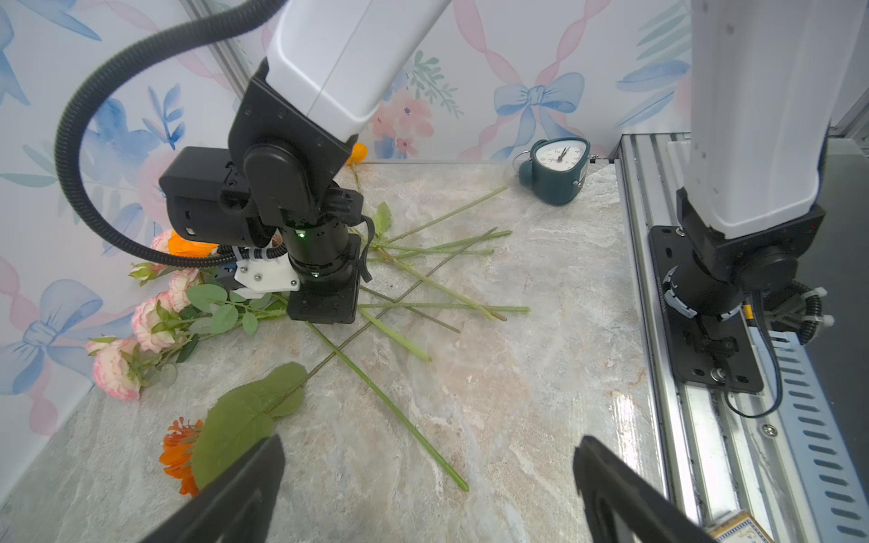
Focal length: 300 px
(1) When laying out callouts, which side of the teal clock, left or right, is farther from the gripper?
[A] left
[B] right
Solution: [B] right
(2) If I slice the image with a vertical cut through the gripper, which piece, right or left, would contain the teal clock?
[A] right
[B] left
Solution: [A] right
